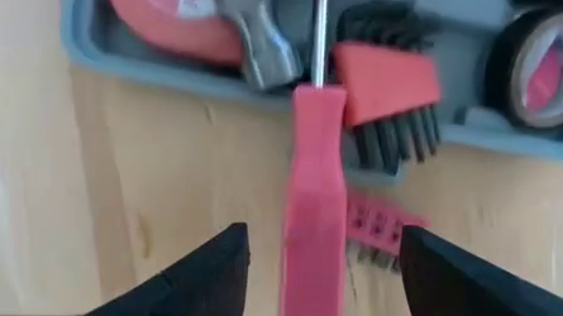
<question>From the camera's point of view, how much farther is the point at 533,249 than the point at 470,3? [millimetres]</question>
<answer>26 mm</answer>
<question>how much deeper in the frame is the point at 44,307 than the point at 320,103
[millimetres]</question>
<answer>33 mm</answer>
<question>When you look at this photo, can you tell me which of the two, the point at 338,177 or the point at 70,133, is positioned farther away from the camera that took it?</question>
<answer>the point at 70,133</answer>
<question>Measure the point at 338,177 to the point at 192,25, straight line. [millimetres]</question>
<answer>70 mm</answer>
<question>The point at 192,25 — depth? [millimetres]</question>
<answer>139 mm</answer>
<question>Distance, the point at 44,307 to the point at 470,3? [millimetres]</question>
<answer>200 mm</answer>
